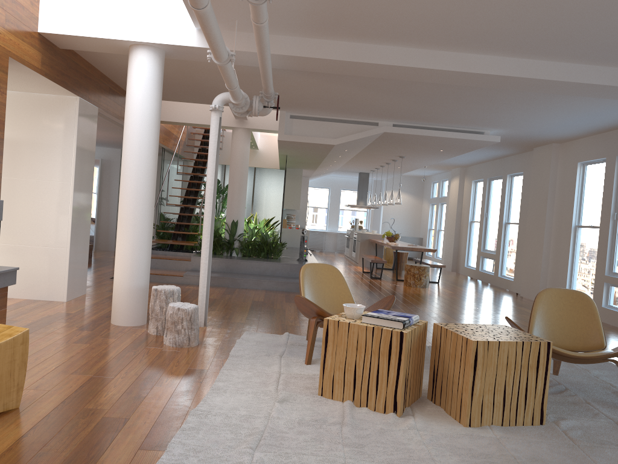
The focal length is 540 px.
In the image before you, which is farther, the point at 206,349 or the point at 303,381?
the point at 206,349

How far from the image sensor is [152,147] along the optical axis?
5.05m

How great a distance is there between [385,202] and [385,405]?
9.44m

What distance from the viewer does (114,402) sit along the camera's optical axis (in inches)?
123

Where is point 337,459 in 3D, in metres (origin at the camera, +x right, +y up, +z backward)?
(0.14, -1.08, -2.55)

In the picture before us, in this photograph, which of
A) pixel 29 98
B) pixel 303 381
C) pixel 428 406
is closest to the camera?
pixel 428 406

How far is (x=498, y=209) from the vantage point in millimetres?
11651

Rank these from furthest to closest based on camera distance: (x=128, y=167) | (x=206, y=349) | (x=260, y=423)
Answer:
1. (x=128, y=167)
2. (x=206, y=349)
3. (x=260, y=423)

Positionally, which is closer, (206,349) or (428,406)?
(428,406)

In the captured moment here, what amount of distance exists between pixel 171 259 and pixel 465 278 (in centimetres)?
704

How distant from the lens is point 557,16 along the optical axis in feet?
13.1

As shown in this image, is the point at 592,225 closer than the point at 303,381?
No

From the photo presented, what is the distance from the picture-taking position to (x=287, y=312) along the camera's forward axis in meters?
6.36

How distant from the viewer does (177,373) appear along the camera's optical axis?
3.73 m

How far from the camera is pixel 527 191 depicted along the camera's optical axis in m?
10.1

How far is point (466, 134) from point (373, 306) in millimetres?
4501

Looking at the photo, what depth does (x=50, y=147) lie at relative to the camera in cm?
590

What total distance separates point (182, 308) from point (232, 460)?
2.10 m

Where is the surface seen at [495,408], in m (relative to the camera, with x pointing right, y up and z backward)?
(1.10, -1.04, -3.18)

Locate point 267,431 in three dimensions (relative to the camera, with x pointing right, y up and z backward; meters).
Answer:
(-0.22, -1.06, -2.83)

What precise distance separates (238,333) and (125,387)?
1.77 metres

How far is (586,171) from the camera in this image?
8.40m

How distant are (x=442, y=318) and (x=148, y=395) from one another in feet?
14.4
